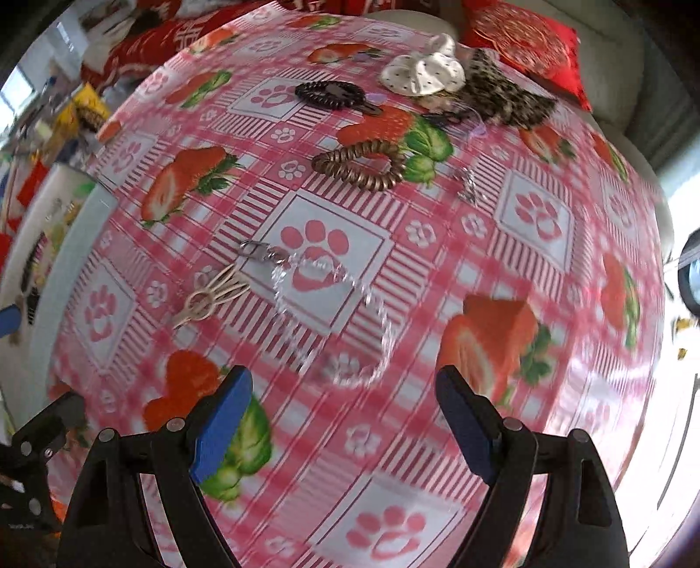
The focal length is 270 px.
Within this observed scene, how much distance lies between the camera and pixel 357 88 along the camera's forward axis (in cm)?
18.1

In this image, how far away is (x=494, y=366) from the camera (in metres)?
0.136

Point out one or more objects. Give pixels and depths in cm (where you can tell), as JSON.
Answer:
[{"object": "black comb clip", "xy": [333, 94], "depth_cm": 18.2}, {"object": "cream rabbit clip", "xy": [210, 293], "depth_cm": 14.5}, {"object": "clasp", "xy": [333, 315], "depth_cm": 14.5}, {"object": "white scrunchie", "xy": [420, 70]}, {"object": "leopard-print scrunchie", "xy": [503, 96], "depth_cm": 16.1}, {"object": "brown coil tie", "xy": [363, 166]}]

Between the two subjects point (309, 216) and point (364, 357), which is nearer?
point (364, 357)

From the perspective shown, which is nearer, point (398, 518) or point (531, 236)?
point (398, 518)

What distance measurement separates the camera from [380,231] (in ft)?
0.515

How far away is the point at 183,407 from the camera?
5.18 inches

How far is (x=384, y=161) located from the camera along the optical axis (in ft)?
0.554

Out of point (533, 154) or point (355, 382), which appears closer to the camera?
point (355, 382)

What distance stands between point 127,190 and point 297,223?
7.12 inches

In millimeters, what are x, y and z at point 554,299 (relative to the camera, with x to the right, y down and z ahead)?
(148, 1, 145)

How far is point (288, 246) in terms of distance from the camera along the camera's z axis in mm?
155

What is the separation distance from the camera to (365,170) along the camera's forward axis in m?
0.167

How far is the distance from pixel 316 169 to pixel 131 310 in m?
0.160

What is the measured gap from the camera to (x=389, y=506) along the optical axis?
0.117m

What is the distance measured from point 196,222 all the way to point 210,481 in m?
0.169

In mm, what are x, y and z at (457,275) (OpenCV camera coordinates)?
(68, -13, 150)

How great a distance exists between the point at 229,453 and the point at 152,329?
0.092 metres
